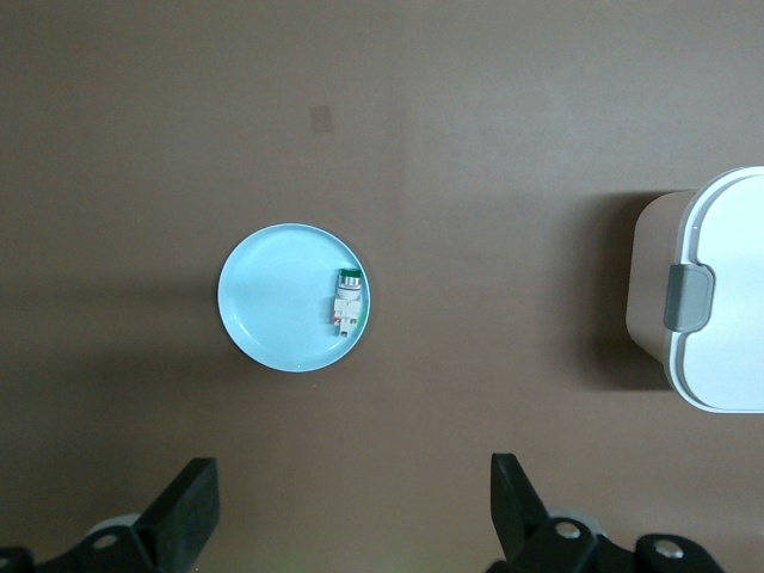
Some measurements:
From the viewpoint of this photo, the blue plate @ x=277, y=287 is 57.6 cm away.
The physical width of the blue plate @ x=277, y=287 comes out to 18.5 cm.
